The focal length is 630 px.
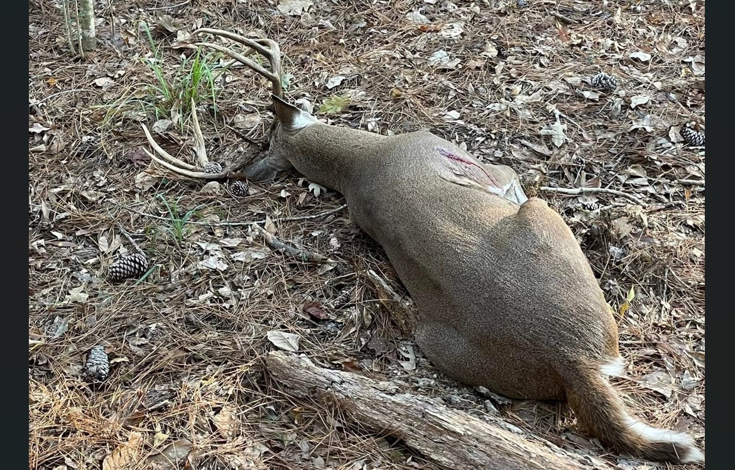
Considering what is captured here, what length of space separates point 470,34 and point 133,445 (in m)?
4.22

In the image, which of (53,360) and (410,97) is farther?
(410,97)

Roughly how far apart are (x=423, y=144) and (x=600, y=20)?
8.35ft

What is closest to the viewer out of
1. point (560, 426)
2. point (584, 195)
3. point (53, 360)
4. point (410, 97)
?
point (560, 426)

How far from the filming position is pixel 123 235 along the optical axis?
4145 millimetres

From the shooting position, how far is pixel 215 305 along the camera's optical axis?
361 centimetres

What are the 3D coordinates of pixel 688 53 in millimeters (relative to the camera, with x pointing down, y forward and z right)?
(-1462, 5051, 2579)

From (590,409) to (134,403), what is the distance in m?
2.13

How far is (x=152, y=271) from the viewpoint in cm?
382

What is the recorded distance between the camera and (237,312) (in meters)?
3.57

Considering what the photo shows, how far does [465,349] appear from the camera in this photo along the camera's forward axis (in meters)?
2.98

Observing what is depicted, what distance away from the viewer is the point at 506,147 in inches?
176

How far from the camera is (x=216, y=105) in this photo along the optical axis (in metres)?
5.02

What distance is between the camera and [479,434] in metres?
2.56

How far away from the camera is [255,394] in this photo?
310 centimetres

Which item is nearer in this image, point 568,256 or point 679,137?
point 568,256

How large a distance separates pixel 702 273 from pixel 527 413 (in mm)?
1388

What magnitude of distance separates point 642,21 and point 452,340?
3.85 m

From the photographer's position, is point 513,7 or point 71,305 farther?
point 513,7

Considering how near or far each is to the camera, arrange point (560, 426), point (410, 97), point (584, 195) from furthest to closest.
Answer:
point (410, 97), point (584, 195), point (560, 426)

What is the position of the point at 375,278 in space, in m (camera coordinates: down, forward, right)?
(0.25, 3.53, 0.04)

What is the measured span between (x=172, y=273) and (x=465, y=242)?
1.82 metres

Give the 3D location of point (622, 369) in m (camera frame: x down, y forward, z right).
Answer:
(0.58, 2.71, 1.10)
